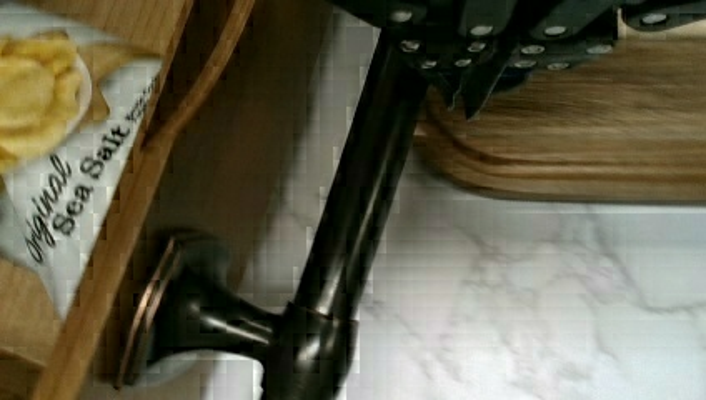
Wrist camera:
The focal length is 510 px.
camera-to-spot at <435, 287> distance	24 cm
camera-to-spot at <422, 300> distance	24 cm
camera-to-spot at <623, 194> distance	23 cm
